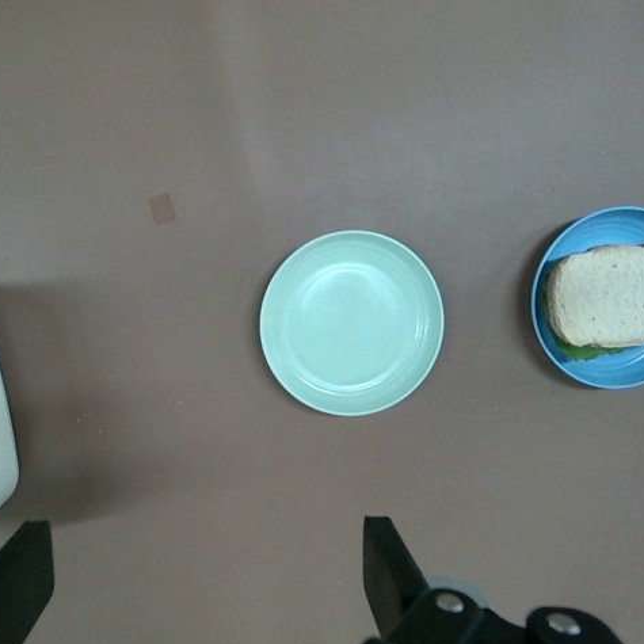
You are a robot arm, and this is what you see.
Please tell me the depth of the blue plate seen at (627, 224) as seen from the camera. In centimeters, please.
The depth is 57.8 cm.
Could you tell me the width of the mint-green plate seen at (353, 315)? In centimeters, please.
That'd be about 20.0 cm.
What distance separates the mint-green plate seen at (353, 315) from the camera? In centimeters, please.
The depth is 58.3 cm.
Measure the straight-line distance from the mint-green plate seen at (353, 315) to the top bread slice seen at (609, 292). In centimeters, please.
Looks like 25.8 cm.
